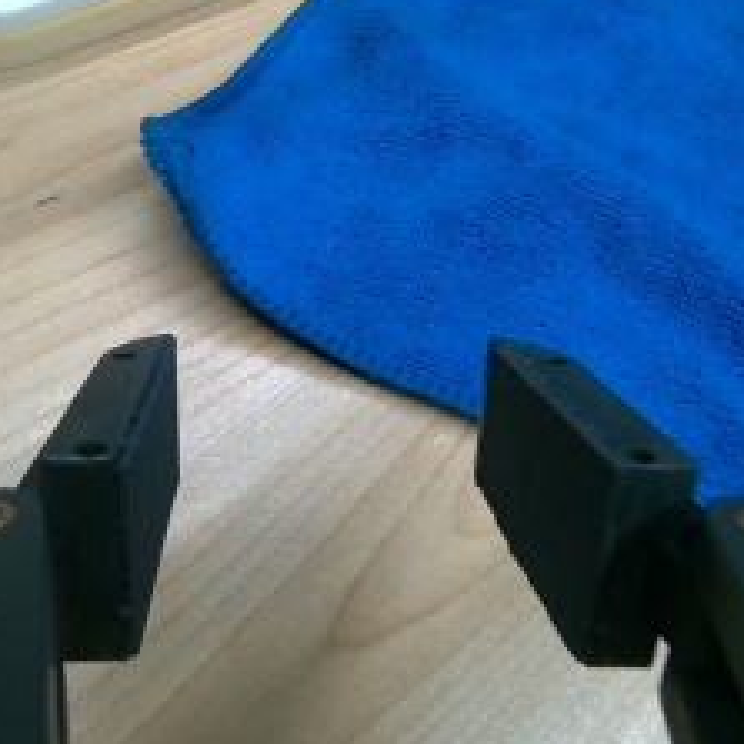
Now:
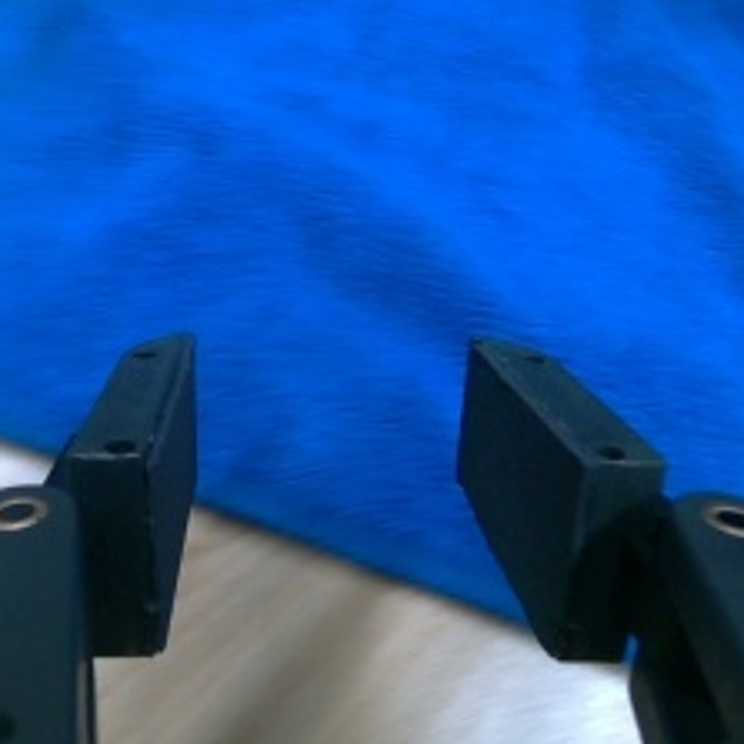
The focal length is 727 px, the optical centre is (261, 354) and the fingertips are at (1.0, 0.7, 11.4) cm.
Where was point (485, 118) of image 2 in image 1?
[743, 151]
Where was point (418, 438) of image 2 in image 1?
[710, 419]
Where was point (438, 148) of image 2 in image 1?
[706, 173]
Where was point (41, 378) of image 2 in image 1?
[387, 329]
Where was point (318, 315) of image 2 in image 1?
[613, 307]
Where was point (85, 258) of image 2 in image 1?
[417, 235]
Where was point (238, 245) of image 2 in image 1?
[544, 239]
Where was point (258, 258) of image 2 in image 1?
[560, 253]
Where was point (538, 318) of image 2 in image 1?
out of view
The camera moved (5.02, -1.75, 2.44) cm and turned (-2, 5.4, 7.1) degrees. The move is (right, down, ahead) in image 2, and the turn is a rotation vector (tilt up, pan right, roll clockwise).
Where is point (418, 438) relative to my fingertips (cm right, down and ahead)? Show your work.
Match in image 1: (710, 419)
Lens distortion: small
Corrected for the turn = (710, 419) rotated by (2, -5.4, -7.1) degrees = (623, 342)
Parallax in x = 623 − 418 = 205 px
Pixels from centre = 623 − 261 = 362 px
Depth = (focal length × move right − pixels from centre × move ahead) / parallax = (727 × 5.02 − 362 × 2.44) / 205 = (3649.54 − 883.28) / 205 = 2766.26 / 205 = 13.5 cm
Right of the camera = (x − centre x) × depth / focal length = (418 − 261) × 13.5 / 727 = 2.9 cm
Down from the camera = (y − centre y) × depth / focal length = (438 − 354) × 13.5 / 727 = 1.6 cm
Offset = (right, down, depth) − fingertips = (2.9, 1.6, 13.5) − (1.0, 0.7, 11.4) = (1.9, 0.9, 2.1) cm
Between the fingers? no
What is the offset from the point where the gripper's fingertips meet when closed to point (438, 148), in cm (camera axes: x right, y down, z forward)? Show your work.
Match in image 1: (706, 173)
Lens distortion: small
Corrected for the turn = (706, 173) rotated by (2, -5.4, -7.1) degrees = (595, 108)
Parallax in x = 595 − 438 = 157 px
Pixels from centre = 595 − 261 = 334 px
Depth = (focal length × move right − pixels from centre × move ahead) / parallax = (727 × 5.02 − 334 × 2.44) / 157 = (3649.54 − 814.96) / 157 = 2834.58 / 157 = 18.1 cm
Right of the camera = (x − centre x) × depth / focal length = (438 − 261) × 18.1 / 727 = 4.4 cm
Down from the camera = (y − centre y) × depth / focal length = (148 − 354) × 18.1 / 727 = -5.1 cm
Offset = (right, down, depth) − fingertips = (4.4, -5.1, 18.1) − (1.0, 0.7, 11.4) = (3.4, -5.8, 6.7) cm
Between the fingers? no
